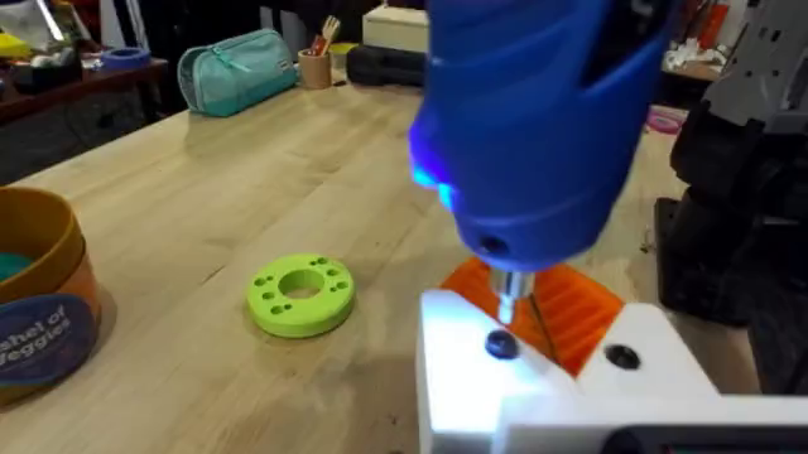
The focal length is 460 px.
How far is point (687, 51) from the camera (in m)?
1.813
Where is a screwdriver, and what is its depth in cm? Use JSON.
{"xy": [530, 115], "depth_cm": 9.3}
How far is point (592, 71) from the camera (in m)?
0.089
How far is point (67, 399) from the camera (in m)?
0.316
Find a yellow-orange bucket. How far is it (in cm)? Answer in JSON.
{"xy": [38, 303], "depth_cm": 28.7}
